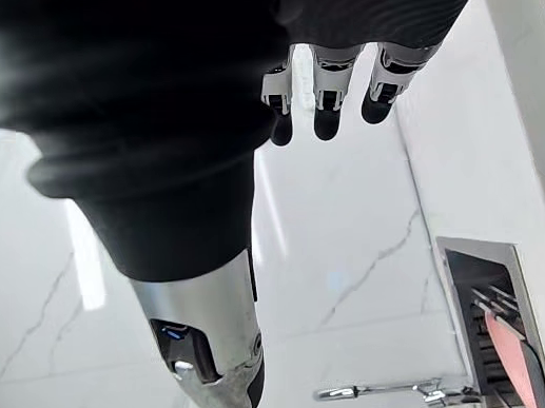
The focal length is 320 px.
| the spot at pixel (416, 182) behind the spot at pixel (174, 331) (depth) (meters) | 0.65 |
| extra depth of the spot at pixel (508, 59) over the spot at pixel (203, 396) (meters) | 0.17 |
| the spot at pixel (160, 331)/the spot at pixel (389, 89) farther from lens | spot at pixel (389, 89) |
| lens-to-spot at pixel (529, 291) distance (meters) | 0.28 |
| estimated 3D distance, the spot at pixel (389, 89) to the spot at pixel (203, 396) (meters) | 0.15 |
| range the spot at pixel (160, 331) to the spot at pixel (508, 59) (meters) | 0.31 |
| est. distance the spot at pixel (529, 291) to the spot at pixel (174, 331) (meters) | 0.33 |
